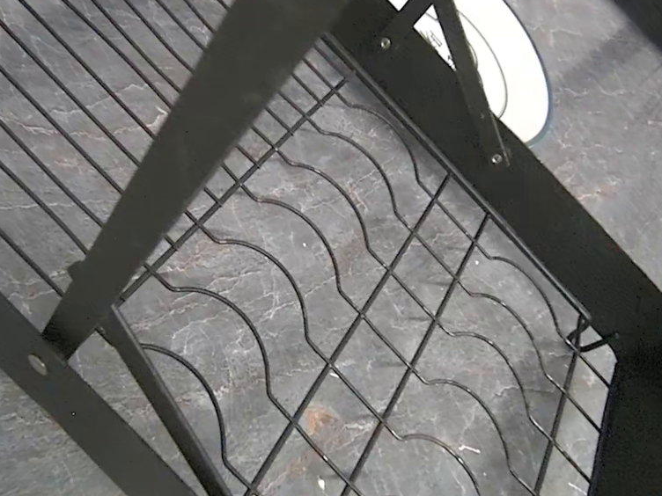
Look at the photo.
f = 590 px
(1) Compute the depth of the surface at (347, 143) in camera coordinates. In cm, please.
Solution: 38.3
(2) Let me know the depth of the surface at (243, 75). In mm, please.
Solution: 85
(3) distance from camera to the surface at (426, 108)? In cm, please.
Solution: 38.2
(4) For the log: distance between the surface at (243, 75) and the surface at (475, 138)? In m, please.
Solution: 0.312
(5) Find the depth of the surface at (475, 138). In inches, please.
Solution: 14.9
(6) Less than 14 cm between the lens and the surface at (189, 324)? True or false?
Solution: false
